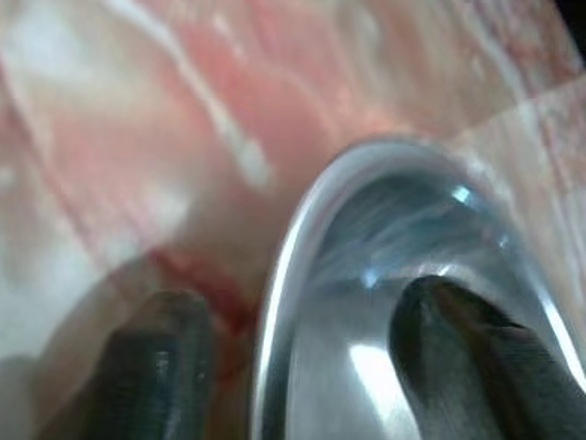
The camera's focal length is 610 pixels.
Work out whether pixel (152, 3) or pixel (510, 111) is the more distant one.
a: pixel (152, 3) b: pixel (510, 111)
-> b
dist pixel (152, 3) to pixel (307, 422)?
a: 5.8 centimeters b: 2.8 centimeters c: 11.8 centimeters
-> c
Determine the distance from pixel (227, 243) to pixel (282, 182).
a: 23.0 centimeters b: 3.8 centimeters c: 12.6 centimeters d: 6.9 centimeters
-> b
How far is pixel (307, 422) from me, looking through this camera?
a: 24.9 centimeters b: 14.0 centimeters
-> b
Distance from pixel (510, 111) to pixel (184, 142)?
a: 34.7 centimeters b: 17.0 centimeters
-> a
